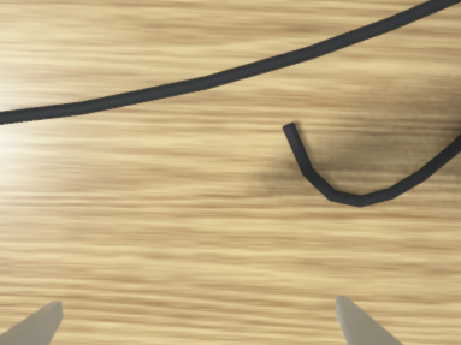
How far is the surface at 94,5 beyond where the jaws currently end, along the gripper axis?
96 mm.
The surface at 51,65 closer than 60 mm to the fingertips? Write 1 for yes and 0 for no.
0
To aim straight at the surface at 94,5, how far up or down in the tool frame should the gripper travel?
102 mm up.
In order to align with the surface at 94,5, should the arm translate left or right?
Left.
